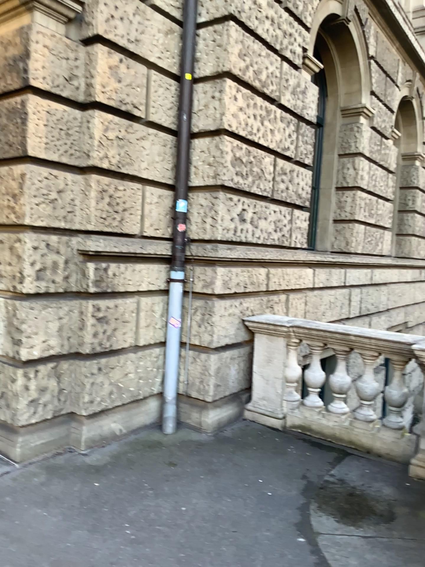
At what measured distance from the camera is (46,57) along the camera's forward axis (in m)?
3.48

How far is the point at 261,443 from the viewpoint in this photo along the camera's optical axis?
418 centimetres

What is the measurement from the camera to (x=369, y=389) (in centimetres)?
420

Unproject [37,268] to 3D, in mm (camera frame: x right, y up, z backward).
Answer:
(-1347, 72, -3619)

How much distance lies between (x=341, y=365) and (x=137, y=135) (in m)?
2.79

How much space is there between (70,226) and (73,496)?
6.46ft

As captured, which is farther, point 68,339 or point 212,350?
point 212,350

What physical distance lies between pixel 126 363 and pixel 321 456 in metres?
1.87

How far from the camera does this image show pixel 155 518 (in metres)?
2.92

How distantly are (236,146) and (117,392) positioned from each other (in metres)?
2.58

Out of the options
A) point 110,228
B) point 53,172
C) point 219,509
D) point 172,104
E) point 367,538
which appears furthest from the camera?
point 172,104

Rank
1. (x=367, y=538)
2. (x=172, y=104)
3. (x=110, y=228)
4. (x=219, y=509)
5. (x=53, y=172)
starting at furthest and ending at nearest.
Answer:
(x=172, y=104) > (x=110, y=228) > (x=53, y=172) > (x=219, y=509) > (x=367, y=538)

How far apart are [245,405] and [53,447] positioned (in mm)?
1967

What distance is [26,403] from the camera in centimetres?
364

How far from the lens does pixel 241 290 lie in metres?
4.78

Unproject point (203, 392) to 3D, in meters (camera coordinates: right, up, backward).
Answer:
(-0.08, -1.09, -4.46)

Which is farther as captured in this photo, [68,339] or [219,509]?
[68,339]

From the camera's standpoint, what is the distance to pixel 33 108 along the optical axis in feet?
11.5

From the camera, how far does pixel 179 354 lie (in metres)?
4.59

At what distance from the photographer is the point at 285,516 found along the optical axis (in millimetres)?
3045

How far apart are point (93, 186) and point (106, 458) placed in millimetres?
2191

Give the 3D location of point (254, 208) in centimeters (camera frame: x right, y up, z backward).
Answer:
(44, 71, -482)

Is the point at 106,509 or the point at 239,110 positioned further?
the point at 239,110
